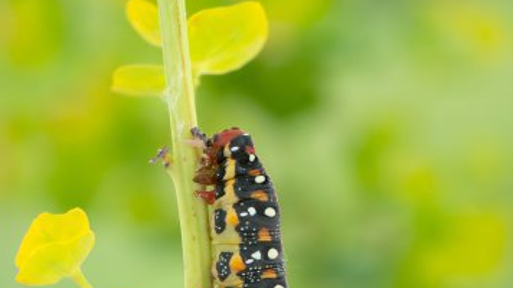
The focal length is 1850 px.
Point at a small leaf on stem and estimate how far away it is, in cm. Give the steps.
Location: (226, 36)
Opposite edges: (192, 59), (264, 13)
Size in the image = √((264 - 192)² + (59 - 13)²) = 85 px
True size ≈ 1.4 cm
Distance from the camera = focal length · true size / size in the image = 1850 · 1.4 / 85 = 30.5 cm
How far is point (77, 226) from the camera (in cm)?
28.1
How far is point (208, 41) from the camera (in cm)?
30.8
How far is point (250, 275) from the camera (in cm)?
33.7
